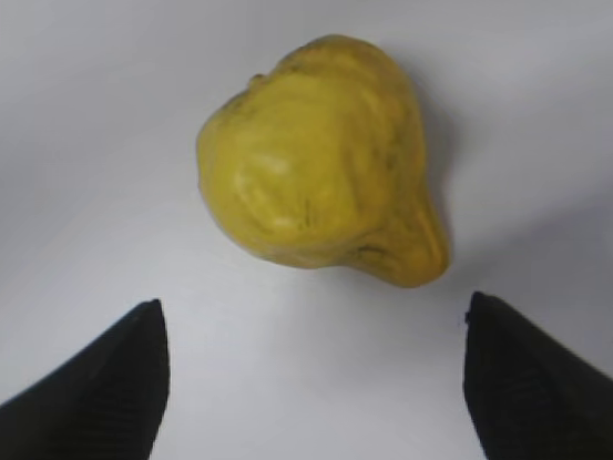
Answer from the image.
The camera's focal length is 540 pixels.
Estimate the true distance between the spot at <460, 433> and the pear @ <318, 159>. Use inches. It's about 5.1 inches.
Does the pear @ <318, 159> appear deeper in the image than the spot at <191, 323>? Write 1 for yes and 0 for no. 0
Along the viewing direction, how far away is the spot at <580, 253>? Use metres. It's roughly 0.200 metres from the lens.
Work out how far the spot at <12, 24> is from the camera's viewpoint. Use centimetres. Its depth is about 23.6 centimetres.
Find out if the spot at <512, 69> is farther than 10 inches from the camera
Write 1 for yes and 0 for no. 0
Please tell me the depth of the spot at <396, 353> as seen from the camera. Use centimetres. Roughly 20.8 centimetres from the viewpoint.
